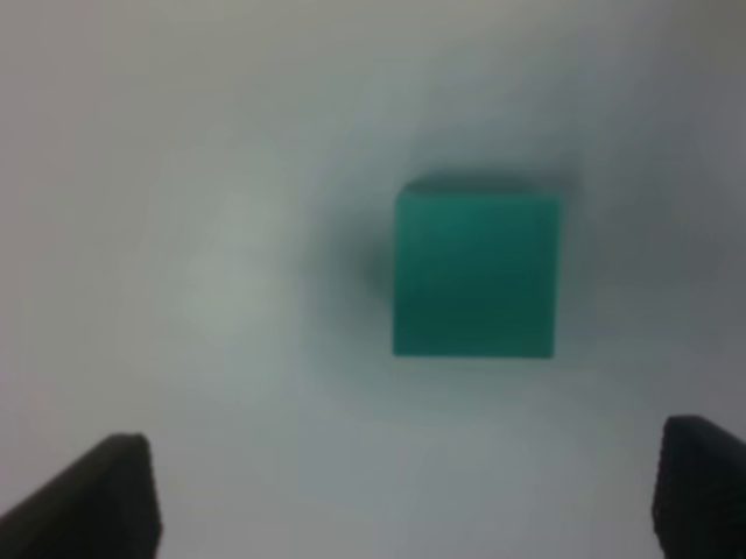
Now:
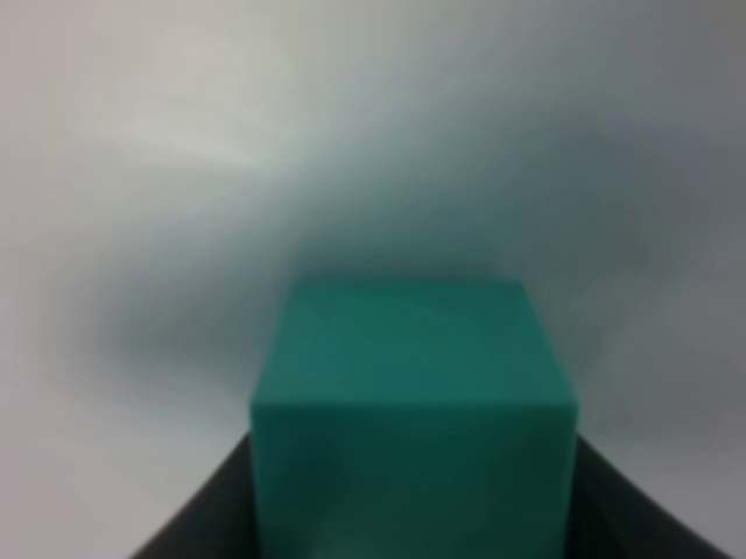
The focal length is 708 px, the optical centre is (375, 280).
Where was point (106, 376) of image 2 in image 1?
[279, 266]
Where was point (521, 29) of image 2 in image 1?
[519, 48]
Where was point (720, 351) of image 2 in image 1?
[659, 240]
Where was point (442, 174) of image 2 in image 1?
[479, 131]
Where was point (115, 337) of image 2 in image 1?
[287, 239]
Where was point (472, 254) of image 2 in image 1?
[499, 180]
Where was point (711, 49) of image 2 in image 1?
[626, 54]
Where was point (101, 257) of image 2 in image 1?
[283, 188]
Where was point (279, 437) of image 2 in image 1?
[395, 244]
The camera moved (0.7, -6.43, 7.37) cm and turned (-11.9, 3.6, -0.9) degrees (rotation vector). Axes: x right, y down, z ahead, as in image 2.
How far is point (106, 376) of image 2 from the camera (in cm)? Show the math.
Match in image 1: (279, 266)
Lens distortion: small
With the camera's turn undone = (279, 266) rotated by (11.9, -3.6, 0.9) degrees = (231, 113)
Parallax in y = 113 - 376 = -263 px
Pixels from centre = 113 - 280 = -167 px
Depth = (focal length * move down - pixels from centre * move ahead) / parallax = (708 * (-6.43) - (-167) * 7.37) / (-263) = (-4552.44 - (-1230.79)) / (-263) = -3321.65 / (-263) = 12.6 cm
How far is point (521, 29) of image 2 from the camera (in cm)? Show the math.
Match in image 1: (519, 48)
Lens distortion: small
With the camera's turn undone = (519, 48) rotated by (11.9, -3.6, 0.9) degrees = (490, -123)
Parallax in y = -123 - 29 = -152 px
Pixels from centre = -123 - 280 = -403 px
Depth = (focal length * move down - pixels from centre * move ahead) / parallax = (708 * (-6.43) - (-403) * 7.37) / (-152) = (-4552.44 - (-2970.11)) / (-152) = -1582.33 / (-152) = 10.4 cm
